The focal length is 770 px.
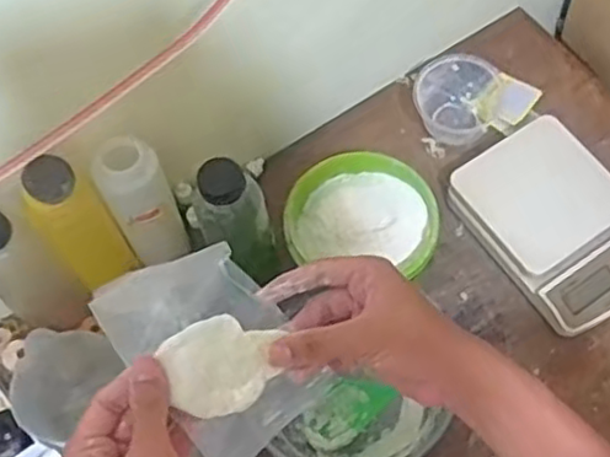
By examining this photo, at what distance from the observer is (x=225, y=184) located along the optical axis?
686mm

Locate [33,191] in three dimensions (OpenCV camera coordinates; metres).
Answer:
(-0.222, -0.028, 0.672)

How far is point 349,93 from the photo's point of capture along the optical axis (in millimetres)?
898

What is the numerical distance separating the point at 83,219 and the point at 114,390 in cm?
30.8

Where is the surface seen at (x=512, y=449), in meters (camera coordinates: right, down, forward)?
(0.129, 0.137, 0.454)

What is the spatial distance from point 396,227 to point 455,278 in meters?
0.088

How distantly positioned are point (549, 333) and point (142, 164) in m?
0.435

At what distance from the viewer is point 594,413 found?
0.742 metres

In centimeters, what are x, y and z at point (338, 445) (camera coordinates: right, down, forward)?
(3.4, 21.4, 73.4)

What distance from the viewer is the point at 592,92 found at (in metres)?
0.903

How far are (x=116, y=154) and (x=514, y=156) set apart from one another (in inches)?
15.95

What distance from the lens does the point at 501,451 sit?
46.0cm

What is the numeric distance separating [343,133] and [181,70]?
0.260 metres

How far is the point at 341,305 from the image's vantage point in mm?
521

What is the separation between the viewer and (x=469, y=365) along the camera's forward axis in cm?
45.7

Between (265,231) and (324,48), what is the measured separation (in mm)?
229

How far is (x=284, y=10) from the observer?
2.613ft

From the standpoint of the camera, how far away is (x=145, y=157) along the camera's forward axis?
0.716 metres
